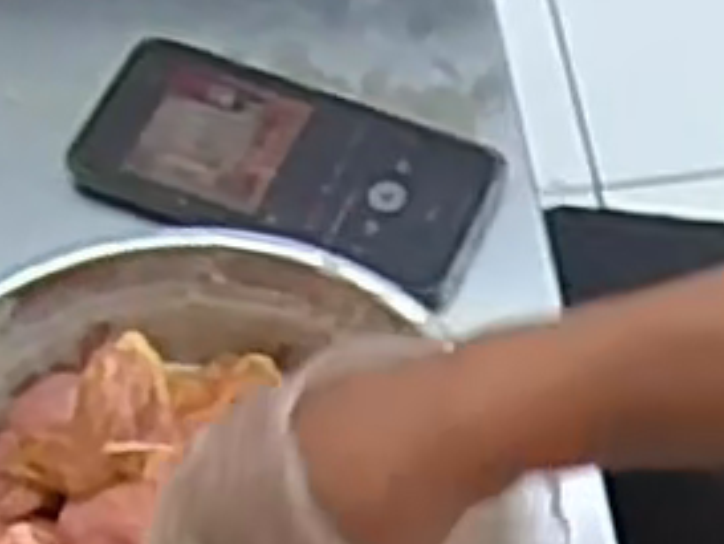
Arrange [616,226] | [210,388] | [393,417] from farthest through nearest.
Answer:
[616,226] → [210,388] → [393,417]

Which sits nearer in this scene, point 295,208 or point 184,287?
point 184,287

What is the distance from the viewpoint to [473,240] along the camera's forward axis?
0.72 meters

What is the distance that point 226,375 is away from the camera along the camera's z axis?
642 mm

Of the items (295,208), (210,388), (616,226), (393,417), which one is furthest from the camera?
(616,226)

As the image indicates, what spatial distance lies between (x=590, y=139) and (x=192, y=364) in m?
1.11

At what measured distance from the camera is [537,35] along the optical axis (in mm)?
1774

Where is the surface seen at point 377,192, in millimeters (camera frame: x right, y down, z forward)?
(6, -32, 720)

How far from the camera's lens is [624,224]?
1.15 metres

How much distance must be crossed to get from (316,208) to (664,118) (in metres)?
1.07

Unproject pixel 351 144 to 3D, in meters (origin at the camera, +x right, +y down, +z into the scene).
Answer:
(-0.004, -0.052, 0.732)

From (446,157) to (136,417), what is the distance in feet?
0.64

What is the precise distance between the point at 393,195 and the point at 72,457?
18.3 cm

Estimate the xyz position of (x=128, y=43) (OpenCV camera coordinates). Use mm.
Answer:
(-100, -97, 771)

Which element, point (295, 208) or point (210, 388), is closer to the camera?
point (210, 388)

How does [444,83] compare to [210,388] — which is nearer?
[210,388]

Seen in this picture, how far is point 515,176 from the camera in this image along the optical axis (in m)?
0.73

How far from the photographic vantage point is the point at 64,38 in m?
0.79

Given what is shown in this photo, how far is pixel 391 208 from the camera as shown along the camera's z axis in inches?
28.27

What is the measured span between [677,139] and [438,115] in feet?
3.33

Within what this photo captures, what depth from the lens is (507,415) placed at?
1.509 ft

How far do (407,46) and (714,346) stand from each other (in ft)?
1.19

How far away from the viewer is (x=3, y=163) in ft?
2.44
